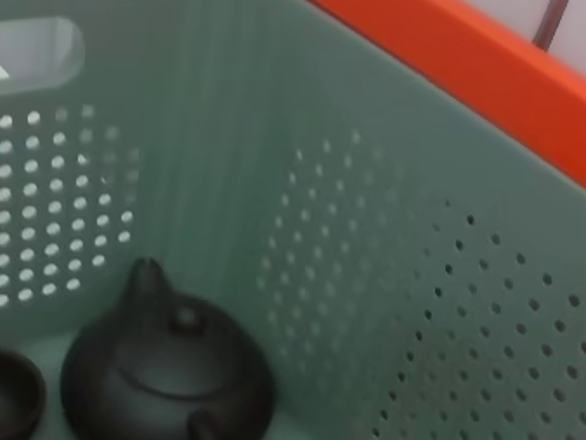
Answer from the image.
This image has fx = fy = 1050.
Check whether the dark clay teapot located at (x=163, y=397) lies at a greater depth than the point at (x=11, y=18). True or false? True.
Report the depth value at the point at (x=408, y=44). 345 millimetres.
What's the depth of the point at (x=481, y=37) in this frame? Somewhere near 324 millimetres.
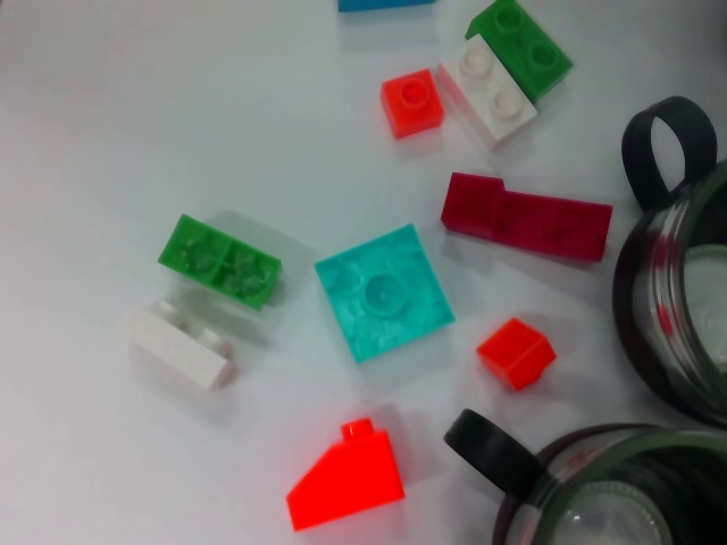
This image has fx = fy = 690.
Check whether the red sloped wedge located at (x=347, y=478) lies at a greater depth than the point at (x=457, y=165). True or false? False.
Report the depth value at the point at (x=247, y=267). 197 millimetres.
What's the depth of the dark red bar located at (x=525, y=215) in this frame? Somewhere near 204 millimetres.
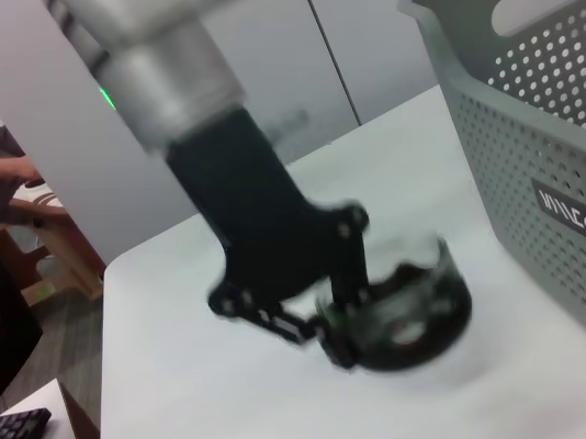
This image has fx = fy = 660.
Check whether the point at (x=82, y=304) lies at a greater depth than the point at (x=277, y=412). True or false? True.
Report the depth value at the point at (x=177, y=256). 708 millimetres.
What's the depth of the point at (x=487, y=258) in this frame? Somewhere near 480 millimetres.
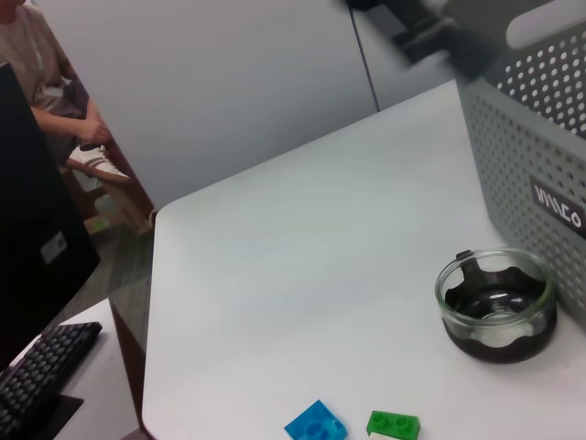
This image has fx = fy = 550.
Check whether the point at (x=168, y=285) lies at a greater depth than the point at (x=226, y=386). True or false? True.
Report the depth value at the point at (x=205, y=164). 855 millimetres.
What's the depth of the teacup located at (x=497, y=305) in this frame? Somewhere near 406 millimetres.
